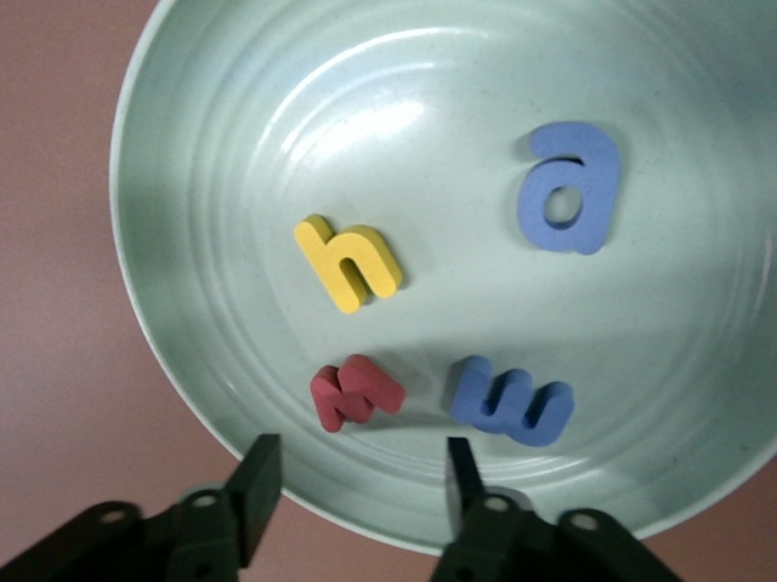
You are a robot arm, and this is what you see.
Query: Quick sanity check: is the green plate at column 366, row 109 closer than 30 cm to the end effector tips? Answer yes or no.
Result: Yes.
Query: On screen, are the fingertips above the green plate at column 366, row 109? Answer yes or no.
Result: No.
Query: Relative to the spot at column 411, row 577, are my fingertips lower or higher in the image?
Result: Higher.
